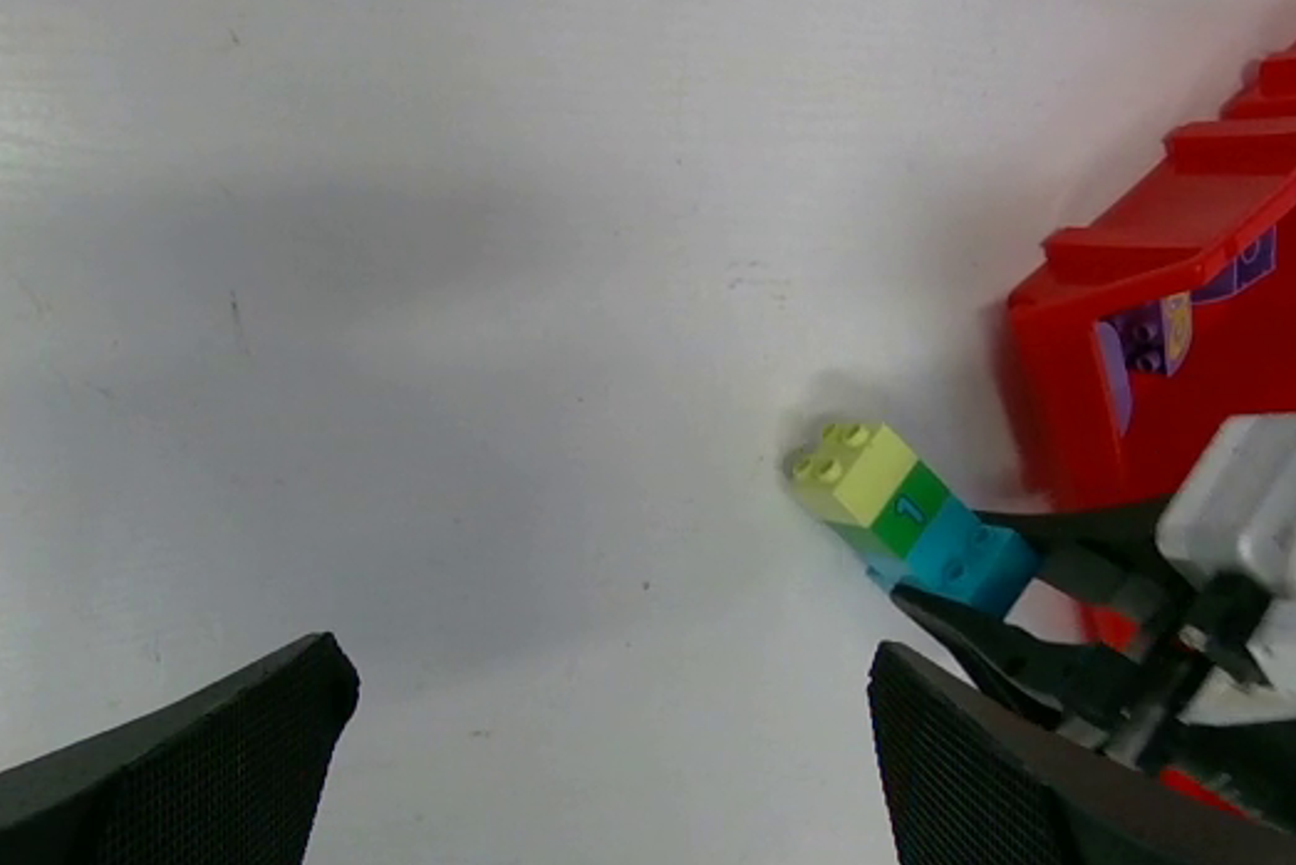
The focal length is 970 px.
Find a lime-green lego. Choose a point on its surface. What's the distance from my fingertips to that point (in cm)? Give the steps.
Where the fingertips would meet: pixel (602, 654), depth ≈ 14.9 cm
Lime-green lego: pixel (856, 469), depth ≈ 33.3 cm
Forward = object depth − fingertip depth = 33.3 − 14.9 = 18.4 cm
Right of the fingertips ≈ 8.0 cm
Down from the fingertips ≈ -4.1 cm
Total distance = √(forward² + right² + down²) = √(18.4² + 8.0² + (-4.1)²) = 20.5 cm
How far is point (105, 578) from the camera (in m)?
0.258
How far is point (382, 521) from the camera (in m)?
0.293
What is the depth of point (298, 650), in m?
0.136
